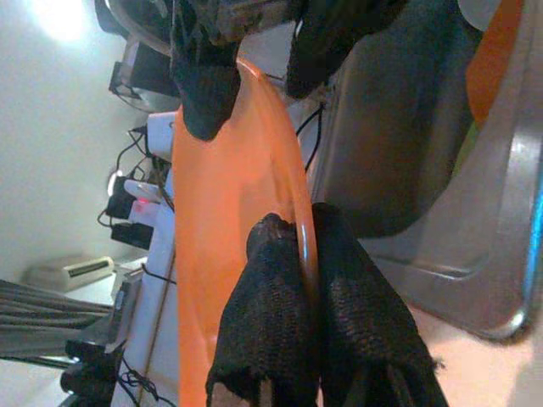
(1) In terms of distance to the camera, which is greater: the spot at pixel [229, 88] or the spot at pixel [432, 116]?
Solution: Farther: the spot at pixel [432, 116]
(2) Out of the spot at pixel [165, 332] and the spot at pixel [260, 170], which one is the farther away?
Solution: The spot at pixel [165, 332] is further.
(3) What's the depth of the spot at pixel [140, 131] in this frame?
Solution: Around 58.5cm.
(4) I want the one farther from the camera, the spot at pixel [310, 244] or the spot at pixel [208, 186].
Solution: Probably the spot at pixel [208, 186].
